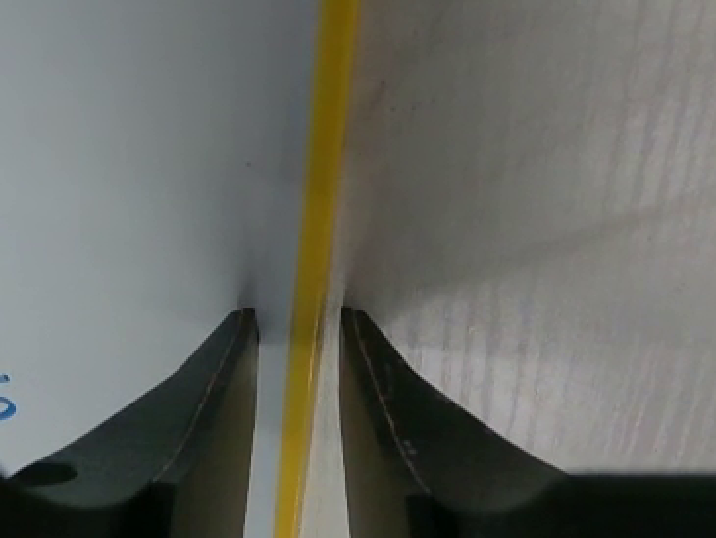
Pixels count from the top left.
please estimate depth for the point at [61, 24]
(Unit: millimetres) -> 128 millimetres
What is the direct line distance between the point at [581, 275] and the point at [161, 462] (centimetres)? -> 8.8 centimetres
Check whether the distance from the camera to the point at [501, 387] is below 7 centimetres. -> no
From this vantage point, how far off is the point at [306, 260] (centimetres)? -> 14.7 centimetres
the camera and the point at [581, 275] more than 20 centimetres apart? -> no
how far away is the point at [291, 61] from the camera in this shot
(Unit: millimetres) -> 126 millimetres
